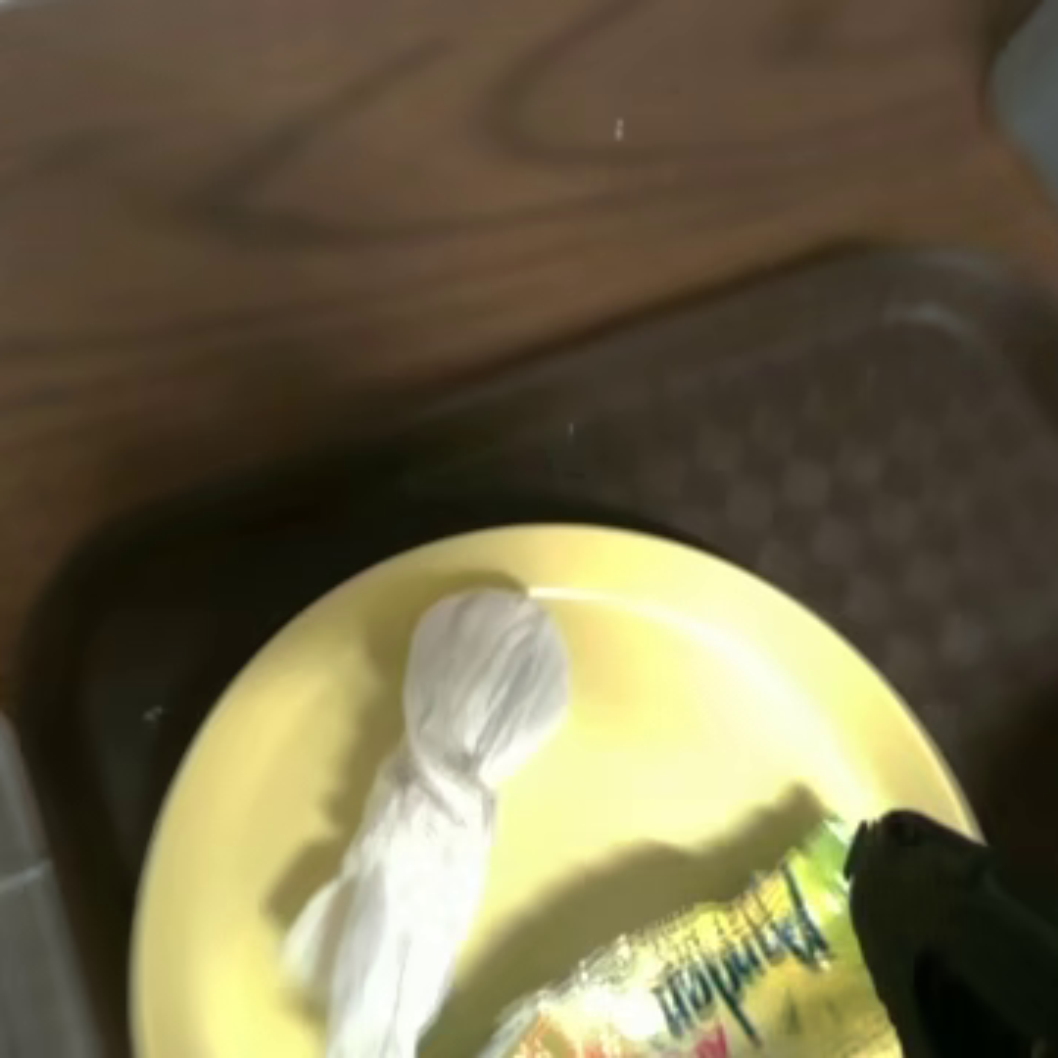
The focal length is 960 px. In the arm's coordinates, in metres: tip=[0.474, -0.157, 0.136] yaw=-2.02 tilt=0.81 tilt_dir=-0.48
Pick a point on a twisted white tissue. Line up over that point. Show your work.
Twisted white tissue: at (442, 771)
Going straight down, the gripper lands at: (378, 875)
Error right in the image ~ 0.013 m
Error up in the image ~ 0.022 m
Image right, in the arm's axes = (cos(yaw), sin(yaw)) = (cos(-2.02), sin(-2.02)) = (-0.434, -0.901)
Image up, in the arm's axes = (-sin(yaw), cos(yaw)) = (0.901, -0.434)
Move = error right * image right + error up * image up = 0.013 * (-0.434, -0.901) + 0.022 * (0.901, -0.434) = (0.014, -0.021) m
New position = tip + move = (0.474, -0.157) + (0.014, -0.021) = (0.488, -0.178) m
Length of the move = sqrt(0.014**2 + (-0.021)**2) = 0.025 m
Lined up before the move (within 0.02 m)? 0.025 >= 0.02, so no
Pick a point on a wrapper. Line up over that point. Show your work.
Wrapper: at (721, 971)
Going straight down, the gripper lands at: (378, 875)
Error right in the image ~ 0.077 m
Error up in the image ~ -0.019 m
Image right, in the arm's axes = (cos(yaw), sin(yaw)) = (cos(-2.02), sin(-2.02)) = (-0.434, -0.901)
Image up, in the arm's axes = (-sin(yaw), cos(yaw)) = (0.901, -0.434)
Move = error right * image right + error up * image up = 0.077 * (-0.434, -0.901) + (-0.019) * (0.901, -0.434) = (-0.051, -0.061) m
New position = tip + move = (0.474, -0.157) + (-0.051, -0.061) = (0.423, -0.218) m
Length of the move = sqrt((-0.051)**2 + (-0.061)**2) = 0.080 m
Lined up before the move (within 0.02 m)? 0.080 >= 0.02, so no
